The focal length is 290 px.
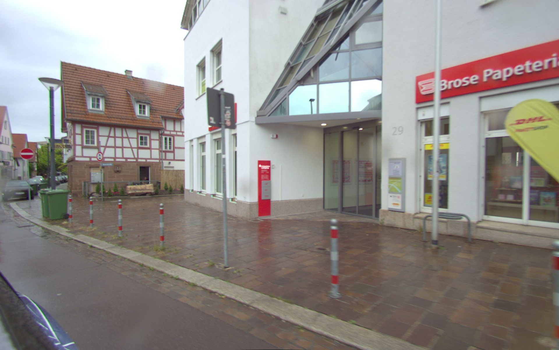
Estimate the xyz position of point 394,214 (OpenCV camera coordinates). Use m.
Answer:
(3.18, 1.05, 7.75)

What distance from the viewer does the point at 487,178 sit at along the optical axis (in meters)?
6.30

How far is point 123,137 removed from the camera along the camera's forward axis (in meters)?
23.6

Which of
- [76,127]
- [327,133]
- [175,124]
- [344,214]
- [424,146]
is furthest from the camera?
[175,124]

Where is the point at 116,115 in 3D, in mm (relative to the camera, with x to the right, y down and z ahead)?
(-12738, -4516, 23311)

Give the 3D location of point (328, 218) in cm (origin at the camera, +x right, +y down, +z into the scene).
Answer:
(170, 136, 926)

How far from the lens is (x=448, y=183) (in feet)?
24.2

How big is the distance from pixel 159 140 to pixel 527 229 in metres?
25.2

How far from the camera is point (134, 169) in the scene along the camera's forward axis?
948 inches

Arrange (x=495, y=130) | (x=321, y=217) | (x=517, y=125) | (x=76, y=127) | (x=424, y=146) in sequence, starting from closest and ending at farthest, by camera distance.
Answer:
(x=517, y=125), (x=495, y=130), (x=424, y=146), (x=321, y=217), (x=76, y=127)

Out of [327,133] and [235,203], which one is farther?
[327,133]

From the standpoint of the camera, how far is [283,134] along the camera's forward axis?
32.8ft

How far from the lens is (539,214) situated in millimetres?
5825

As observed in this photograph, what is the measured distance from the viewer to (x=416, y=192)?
734cm

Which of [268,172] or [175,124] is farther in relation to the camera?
[175,124]

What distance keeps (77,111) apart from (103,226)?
17261 millimetres

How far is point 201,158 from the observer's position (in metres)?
14.5

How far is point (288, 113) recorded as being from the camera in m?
9.21

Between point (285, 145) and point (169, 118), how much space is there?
20.1 meters

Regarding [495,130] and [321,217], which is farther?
[321,217]

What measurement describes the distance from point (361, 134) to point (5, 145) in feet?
235

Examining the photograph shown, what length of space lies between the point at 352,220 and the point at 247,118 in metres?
4.51

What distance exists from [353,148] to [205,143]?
7.05m
